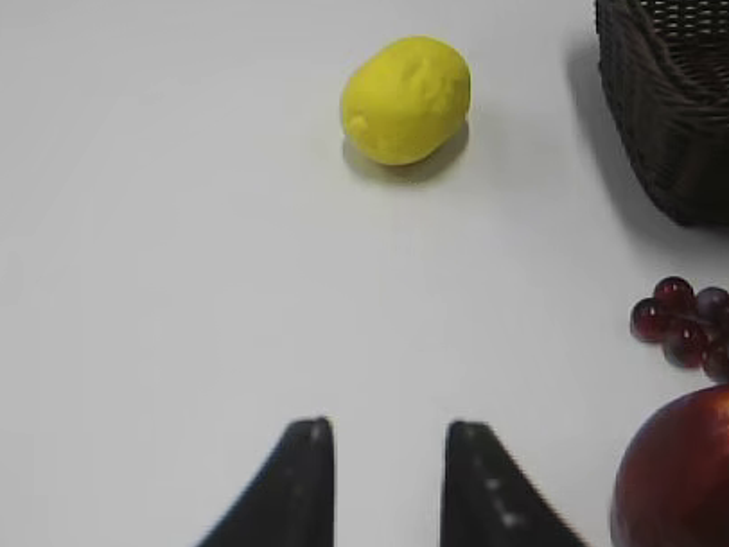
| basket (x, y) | (x=693, y=153) |
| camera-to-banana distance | Not visible |
